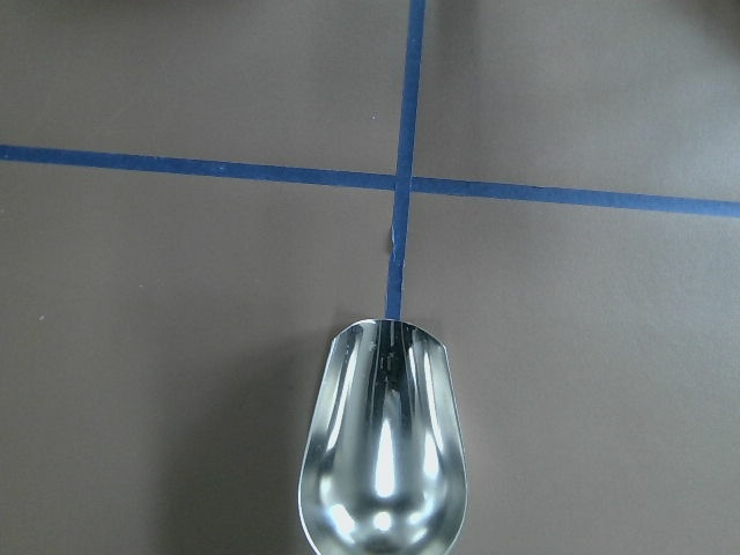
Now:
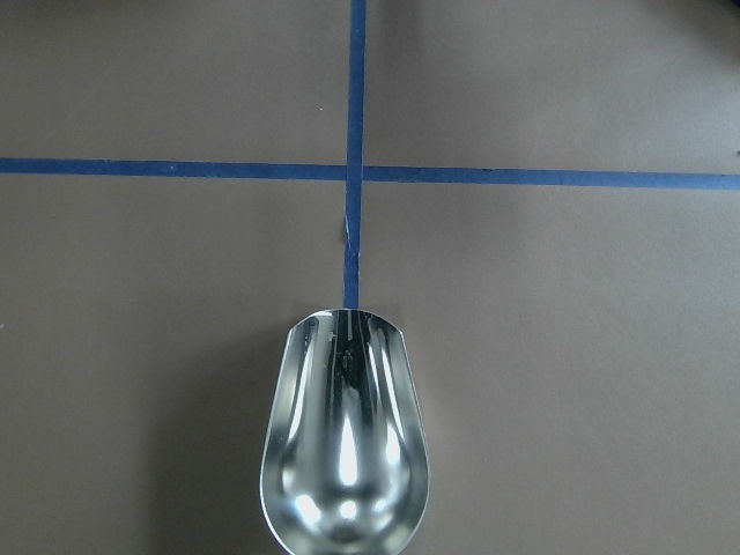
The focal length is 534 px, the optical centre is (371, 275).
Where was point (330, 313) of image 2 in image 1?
[374, 322]
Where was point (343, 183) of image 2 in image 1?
[392, 192]
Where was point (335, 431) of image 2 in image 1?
[373, 442]
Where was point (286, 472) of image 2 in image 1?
[323, 481]
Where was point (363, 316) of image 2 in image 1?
[406, 327]
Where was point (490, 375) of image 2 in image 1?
[529, 393]
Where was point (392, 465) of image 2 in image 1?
[429, 478]
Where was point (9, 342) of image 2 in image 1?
[49, 334]
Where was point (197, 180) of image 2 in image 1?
[245, 182]
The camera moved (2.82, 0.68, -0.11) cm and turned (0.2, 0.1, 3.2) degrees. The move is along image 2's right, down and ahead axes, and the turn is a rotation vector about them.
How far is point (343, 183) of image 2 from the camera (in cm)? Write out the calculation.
Same point in image 1: (392, 192)
Lens distortion: small
Without the rotation = (392, 192) rotated by (-0.2, -0.1, -3.2) degrees = (386, 193)
Disparity in x = 386 - 343 = 43 px
Pixels from centre = 386 - 371 = 15 px
Depth = (focal length × move right - pixels from centre × move ahead) / disparity = (534 × 2.82 - 15 × (-0.11)) / 43 = (1505.88 - (-1.65)) / 43 = 1507.53 / 43 = 35.1 cm
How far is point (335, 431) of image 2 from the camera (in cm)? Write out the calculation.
Same point in image 1: (373, 442)
Lens distortion: small
Without the rotation = (373, 442) rotated by (-0.2, -0.1, -3.2) degrees = (381, 444)
Disparity in x = 381 - 335 = 46 px
Pixels from centre = 381 - 371 = 10 px
Depth = (focal length × move right - pixels from centre × move ahead) / disparity = (534 × 2.82 - 10 × (-0.11)) / 46 = (1505.88 - (-1.1)) / 46 = 1506.98 / 46 = 32.8 cm
